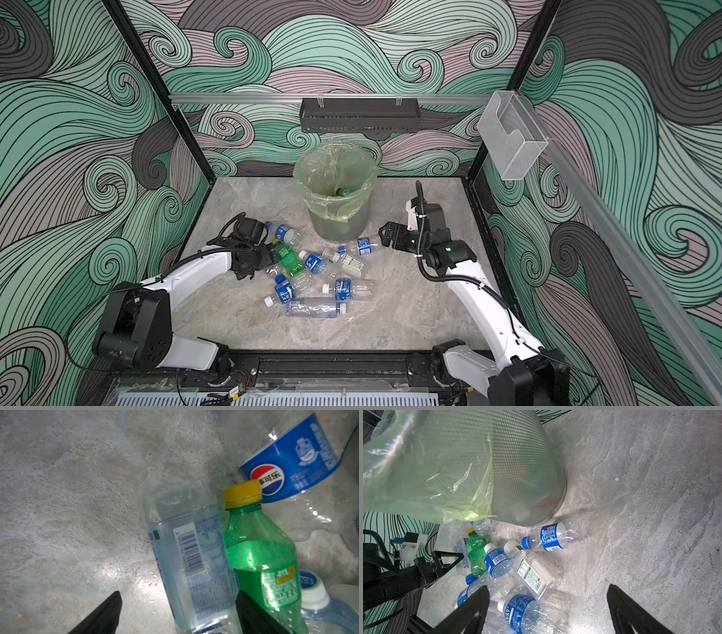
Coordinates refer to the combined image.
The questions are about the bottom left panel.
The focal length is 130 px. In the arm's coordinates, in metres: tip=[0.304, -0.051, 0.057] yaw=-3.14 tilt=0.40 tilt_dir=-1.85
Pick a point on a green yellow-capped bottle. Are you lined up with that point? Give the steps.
Green yellow-capped bottle: pixel (260, 555)
Going straight down, the gripper lands at: (175, 597)
Error right in the image ≈ 0.064 m
Error up in the image ≈ 0.029 m
Image right, in the arm's axes = (cos(yaw), sin(yaw)) = (cos(-3.14), sin(-3.14)) = (-1.000, -0.002)
Image up, in the arm's axes = (-sin(yaw), cos(yaw)) = (0.002, -1.000)
Move = error right · image right + error up · image up = 0.064 · (-1.000, -0.002) + 0.029 · (0.002, -1.000) = (-0.064, -0.029) m
New position = tip + move = (0.304, -0.051) + (-0.064, -0.029) = (0.240, -0.080) m
Distance to move = √((-0.064)² + (-0.029)²) = 0.070 m
Lined up (within 0.02 m)? 0.070 ≥ 0.02, so no
